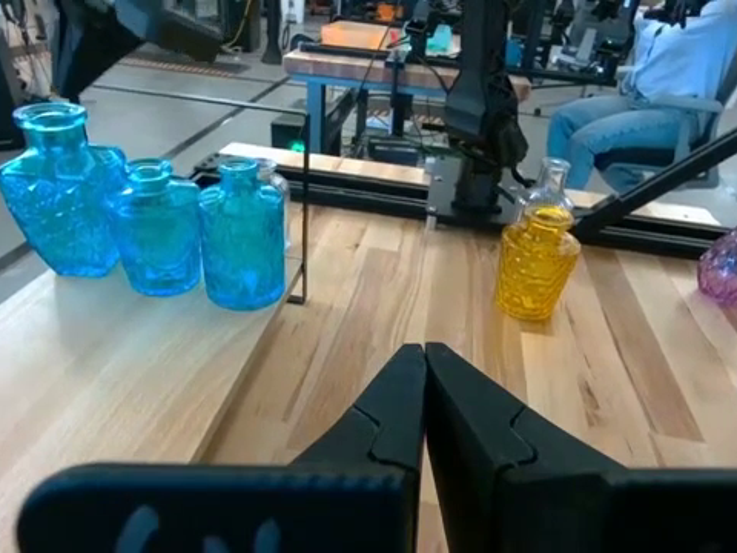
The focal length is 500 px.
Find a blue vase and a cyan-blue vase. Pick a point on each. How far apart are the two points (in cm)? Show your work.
Blue vase: pixel (57, 182), depth ≈ 35.3 cm
Cyan-blue vase: pixel (155, 205), depth ≈ 36.4 cm
Difference in the image plane ≈ 6.8 cm
Depth difference = 36.4 − 35.3 = 1.1 cm
Distance = √(difference in the image plane² + depth difference²) = √(6.8² + 1.1²) = 6.9 cm
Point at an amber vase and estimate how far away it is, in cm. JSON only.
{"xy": [541, 248], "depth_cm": 45.4}
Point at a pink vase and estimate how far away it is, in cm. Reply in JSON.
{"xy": [733, 269], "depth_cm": 52.0}
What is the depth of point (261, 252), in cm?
37.6
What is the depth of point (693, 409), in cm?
40.2
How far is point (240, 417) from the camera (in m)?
0.36
